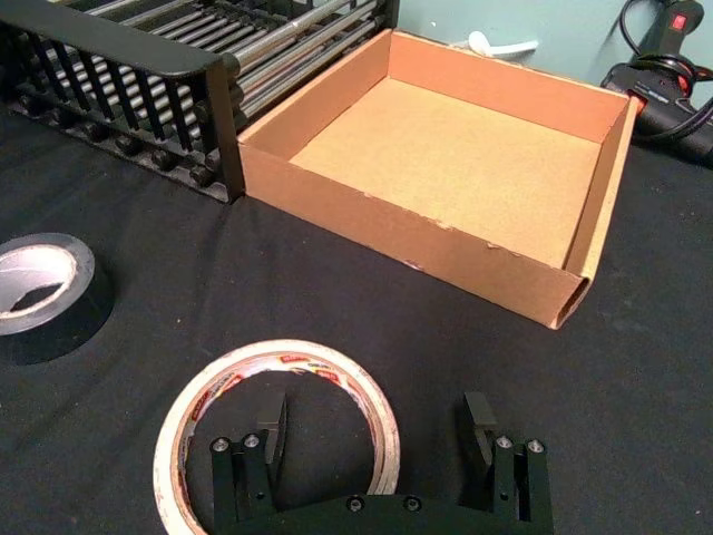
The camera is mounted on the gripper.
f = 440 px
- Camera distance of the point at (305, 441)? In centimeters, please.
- The camera is 18.0 cm from the point at (305, 441).
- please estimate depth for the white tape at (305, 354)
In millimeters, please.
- Estimated at 199 mm.
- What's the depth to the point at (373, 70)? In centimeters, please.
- Maybe 36.5 cm.
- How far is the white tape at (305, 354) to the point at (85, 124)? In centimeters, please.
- Around 24.4 cm.
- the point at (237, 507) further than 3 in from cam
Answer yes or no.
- Yes.
